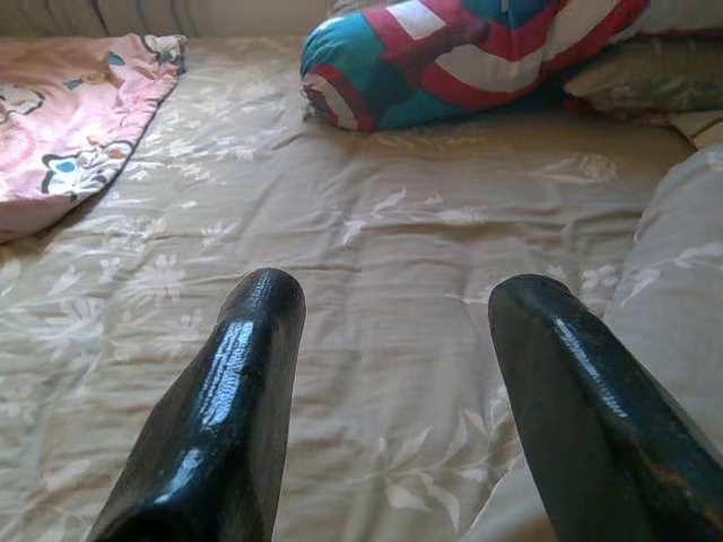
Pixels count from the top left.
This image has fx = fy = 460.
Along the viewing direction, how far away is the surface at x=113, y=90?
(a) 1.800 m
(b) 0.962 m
b
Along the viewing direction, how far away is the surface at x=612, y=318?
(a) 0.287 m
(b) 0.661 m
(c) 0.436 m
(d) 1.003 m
c
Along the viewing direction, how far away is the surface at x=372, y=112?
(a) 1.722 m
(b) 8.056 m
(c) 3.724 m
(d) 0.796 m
d
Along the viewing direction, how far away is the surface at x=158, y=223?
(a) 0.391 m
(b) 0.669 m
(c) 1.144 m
b
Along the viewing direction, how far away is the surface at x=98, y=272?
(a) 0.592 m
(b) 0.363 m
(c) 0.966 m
a
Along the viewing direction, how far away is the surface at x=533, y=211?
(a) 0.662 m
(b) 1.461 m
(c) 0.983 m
a
